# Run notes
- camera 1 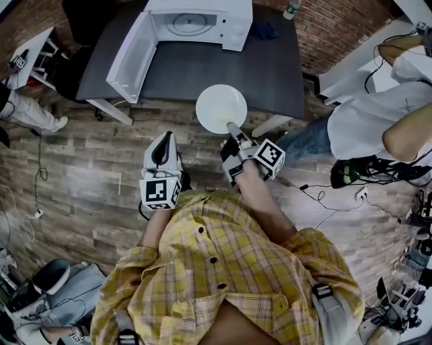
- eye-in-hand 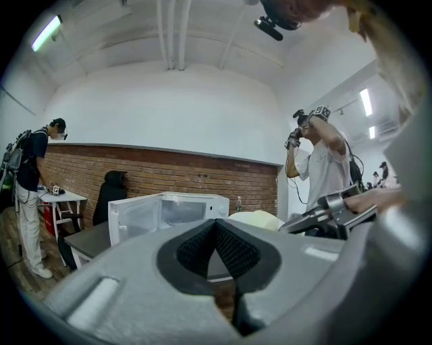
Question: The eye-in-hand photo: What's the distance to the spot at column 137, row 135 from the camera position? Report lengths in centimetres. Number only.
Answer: 91.0

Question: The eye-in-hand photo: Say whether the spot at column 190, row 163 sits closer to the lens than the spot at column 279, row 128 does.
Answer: yep

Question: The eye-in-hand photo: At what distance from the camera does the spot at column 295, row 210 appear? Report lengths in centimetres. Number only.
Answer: 113.8

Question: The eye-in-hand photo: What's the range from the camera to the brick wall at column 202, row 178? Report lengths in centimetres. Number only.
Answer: 114.4

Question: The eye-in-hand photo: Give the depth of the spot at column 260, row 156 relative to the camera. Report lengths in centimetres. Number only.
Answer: 120.4

